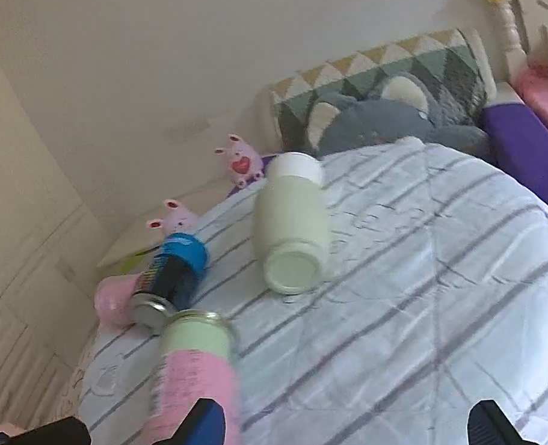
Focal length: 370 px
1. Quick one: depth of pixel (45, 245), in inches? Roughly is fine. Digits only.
71
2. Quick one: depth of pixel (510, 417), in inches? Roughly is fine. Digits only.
6
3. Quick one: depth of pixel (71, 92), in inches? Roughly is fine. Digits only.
65
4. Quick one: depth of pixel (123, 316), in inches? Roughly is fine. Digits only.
16
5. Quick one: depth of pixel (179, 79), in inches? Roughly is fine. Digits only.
58
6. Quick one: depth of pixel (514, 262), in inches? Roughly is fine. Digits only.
9
